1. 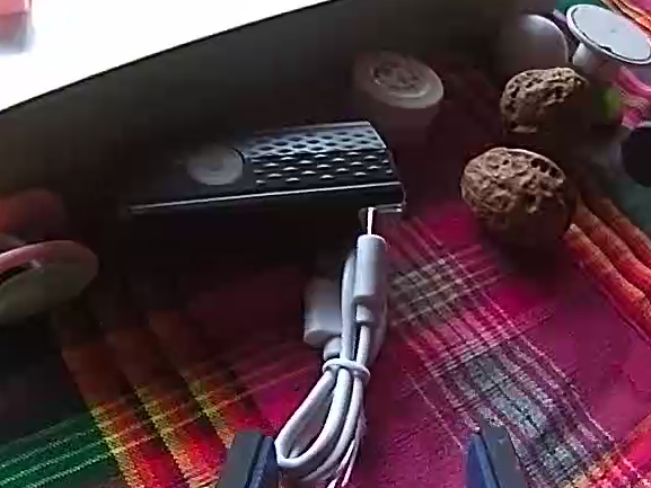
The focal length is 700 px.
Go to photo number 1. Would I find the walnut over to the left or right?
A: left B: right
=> B: right
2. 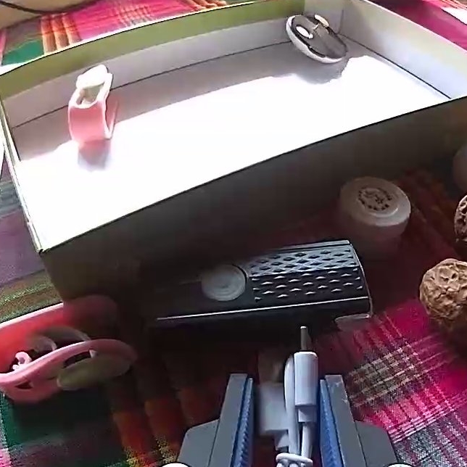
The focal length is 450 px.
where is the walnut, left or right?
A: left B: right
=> B: right
